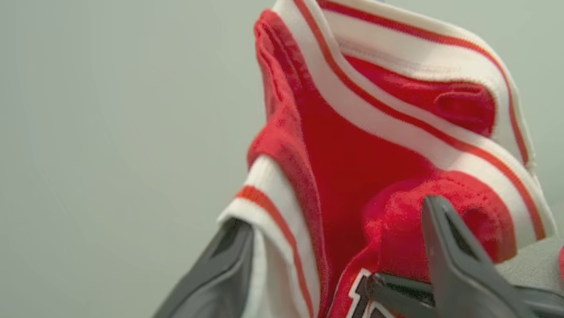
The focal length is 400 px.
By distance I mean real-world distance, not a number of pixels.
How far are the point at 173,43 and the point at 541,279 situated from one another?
0.651 meters

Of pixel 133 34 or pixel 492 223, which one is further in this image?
pixel 133 34

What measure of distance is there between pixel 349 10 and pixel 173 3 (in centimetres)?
59.5

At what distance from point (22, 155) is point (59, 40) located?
178 mm

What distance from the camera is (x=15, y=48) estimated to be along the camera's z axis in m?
0.599

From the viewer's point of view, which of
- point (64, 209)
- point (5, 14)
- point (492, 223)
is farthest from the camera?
point (64, 209)

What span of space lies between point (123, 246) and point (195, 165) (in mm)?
184

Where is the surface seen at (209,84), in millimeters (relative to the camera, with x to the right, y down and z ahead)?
(-119, -126, 703)

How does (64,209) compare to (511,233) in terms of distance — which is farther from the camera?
(64,209)

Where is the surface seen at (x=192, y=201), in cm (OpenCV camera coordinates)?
(-15.7, 7.7, 73.3)

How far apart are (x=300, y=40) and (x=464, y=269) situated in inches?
3.27

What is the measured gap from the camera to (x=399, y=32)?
13.0 cm

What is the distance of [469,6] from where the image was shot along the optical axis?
856 millimetres

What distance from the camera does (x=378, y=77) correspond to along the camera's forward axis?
0.131m

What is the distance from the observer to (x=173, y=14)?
661 millimetres

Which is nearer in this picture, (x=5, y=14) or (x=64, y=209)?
(x=5, y=14)

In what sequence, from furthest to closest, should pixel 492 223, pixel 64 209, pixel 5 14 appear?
pixel 64 209, pixel 5 14, pixel 492 223

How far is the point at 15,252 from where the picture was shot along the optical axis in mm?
651

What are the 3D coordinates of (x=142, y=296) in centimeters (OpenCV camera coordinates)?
(-25.0, 24.9, 73.5)

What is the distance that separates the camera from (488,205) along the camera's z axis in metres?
0.115

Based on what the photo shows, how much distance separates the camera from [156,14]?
2.140 feet

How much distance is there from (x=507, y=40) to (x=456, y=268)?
1033mm

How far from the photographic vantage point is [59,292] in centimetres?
68.4
